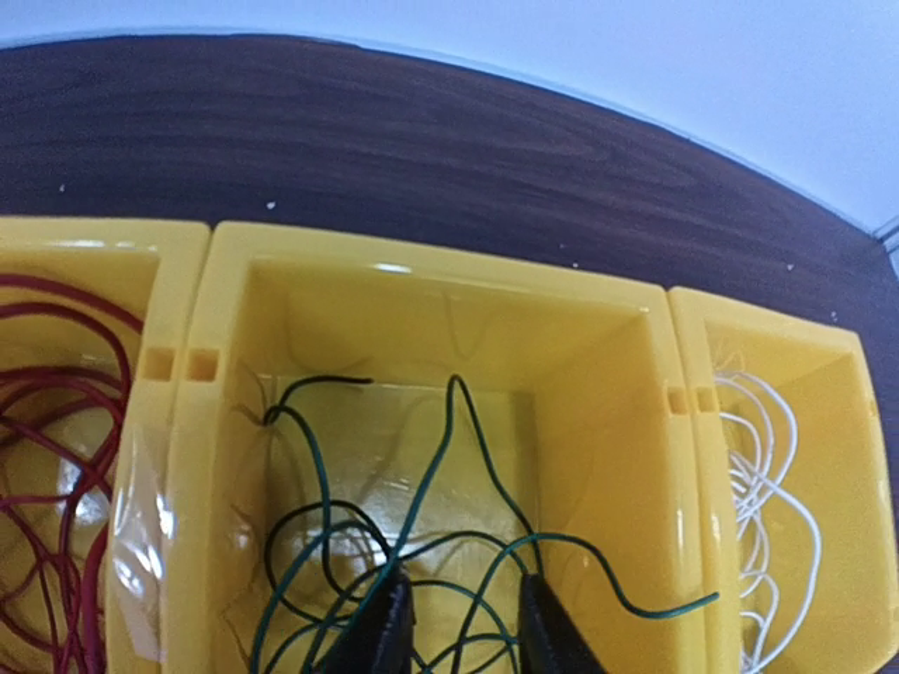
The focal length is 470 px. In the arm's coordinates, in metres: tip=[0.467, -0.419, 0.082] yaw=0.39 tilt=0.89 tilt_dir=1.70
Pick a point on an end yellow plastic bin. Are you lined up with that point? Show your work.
End yellow plastic bin: at (812, 361)
Where the gripper would land, going straight down: (410, 579)
Error right in the picture ≈ 0.151 m
Error up in the picture ≈ 0.074 m
Picture right, in the arm's axes = (cos(yaw), sin(yaw)) = (cos(0.39), sin(0.39)) = (0.925, 0.380)
Picture up, in the arm's axes = (-sin(yaw), cos(yaw)) = (-0.380, 0.925)
Move = error right * picture right + error up * picture up = 0.151 * (0.925, 0.380) + 0.074 * (-0.380, 0.925) = (0.112, 0.126) m
New position = tip + move = (0.467, -0.419) + (0.112, 0.126) = (0.579, -0.293) m
Distance to move = sqrt(0.112^2 + 0.126^2) = 0.169 m
Lined up (within 0.02 m)? 0.169 >= 0.02, so no
